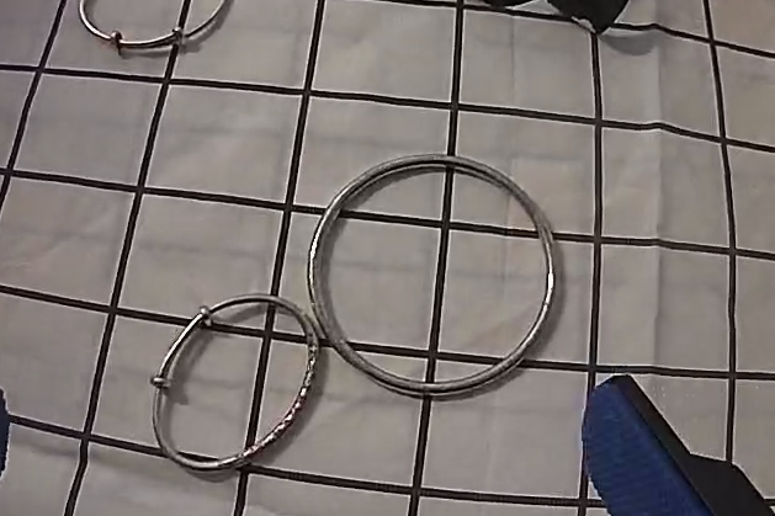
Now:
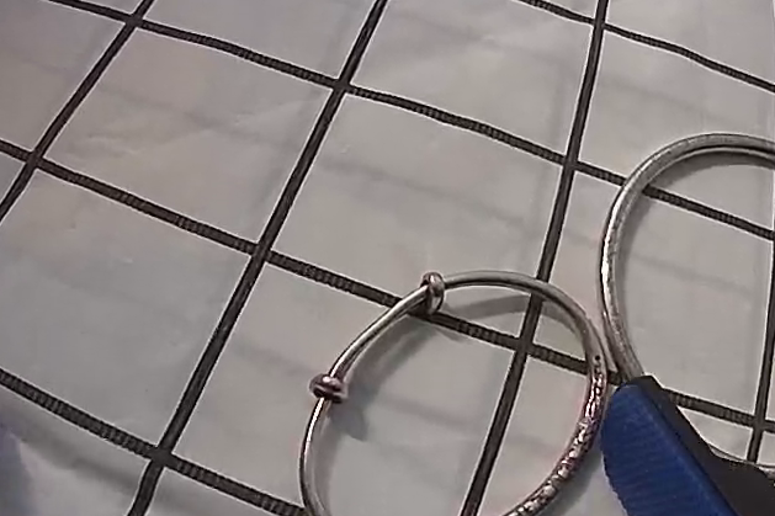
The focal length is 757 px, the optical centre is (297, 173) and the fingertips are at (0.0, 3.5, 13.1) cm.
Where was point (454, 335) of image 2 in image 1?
[226, 335]
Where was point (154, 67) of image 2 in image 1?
[28, 204]
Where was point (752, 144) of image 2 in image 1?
[422, 160]
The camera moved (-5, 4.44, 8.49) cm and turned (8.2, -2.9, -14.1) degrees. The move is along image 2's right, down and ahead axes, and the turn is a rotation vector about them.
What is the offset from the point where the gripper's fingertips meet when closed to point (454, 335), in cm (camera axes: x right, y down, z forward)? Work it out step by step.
Match in image 1: (226, 335)
Lens distortion: small
Without the rotation = (226, 335) rotated by (-8.2, 2.9, 14.1) degrees = (210, 432)
Shift in x = 210 - 454 = -244 px
Pixels from centre = 210 - 297 = -87 px
Depth = (focal length · move right - pixels from centre · move ahead) / shift = (757 · (-5) - (-87) · 8.49) / (-244) = (-3785 - (-738.63)) / (-244) = -3046.37 / (-244) = 12.5 cm
Right of the camera ≈ 2.7 cm
Down from the camera ≈ 2.8 cm
From the fingertips = (right, down, depth) - fingertips = (2.7, 2.8, 12.5) - (0.0, 3.5, 13.1) = (2.7, -0.7, -0.6) cm
Between the fingers? maybe
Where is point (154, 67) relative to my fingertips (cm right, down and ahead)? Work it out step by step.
Match in image 1: (28, 204)
Lens distortion: small
Without the rotation = (28, 204) rotated by (-8.2, 2.9, 14.1) degrees = (55, 249)
Shift in y = 249 - 67 = 182 px
Pixels from centre = 249 - 173 = 76 px
Depth = (focal length · move down - pixels from centre · move ahead) / shift = (757 · 4.44 - 76 · 8.49) / 182 = (3361.08 - 645.24) / 182 = 2715.84 / 182 = 14.9 cm
Right of the camera = (x - centre x) · depth / focal length = (154 - 297) · 14.9 / 757 = -2.8 cm
Down from the camera = (y - centre y) · depth / focal length = (67 - 173) · 14.9 / 757 = -2.1 cm
From the fingertips = (right, down, depth) - fingertips = (-2.8, -2.1, 14.9) - (0.0, 3.5, 13.1) = (-2.8, -5.6, 1.8) cm
Between the fingers? no
